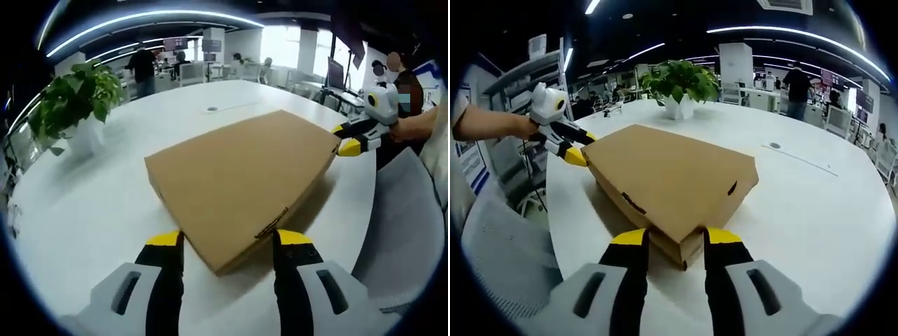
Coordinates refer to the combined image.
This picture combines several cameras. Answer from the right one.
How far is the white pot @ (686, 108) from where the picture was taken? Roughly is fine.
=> Approx. 0.7 metres.
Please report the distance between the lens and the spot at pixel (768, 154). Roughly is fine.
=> Approx. 0.4 metres.
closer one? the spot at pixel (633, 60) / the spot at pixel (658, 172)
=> The spot at pixel (658, 172).
